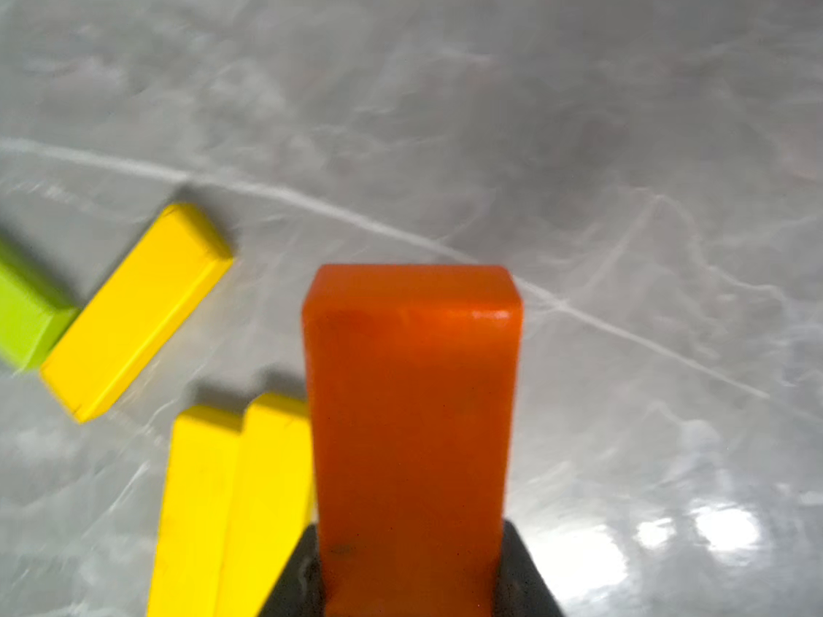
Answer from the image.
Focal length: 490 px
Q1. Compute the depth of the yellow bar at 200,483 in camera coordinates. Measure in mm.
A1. 199 mm

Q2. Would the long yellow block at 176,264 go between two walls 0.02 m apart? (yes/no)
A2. No

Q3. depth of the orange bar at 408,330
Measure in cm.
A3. 6.5 cm

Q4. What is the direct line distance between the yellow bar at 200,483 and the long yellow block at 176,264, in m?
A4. 0.083 m

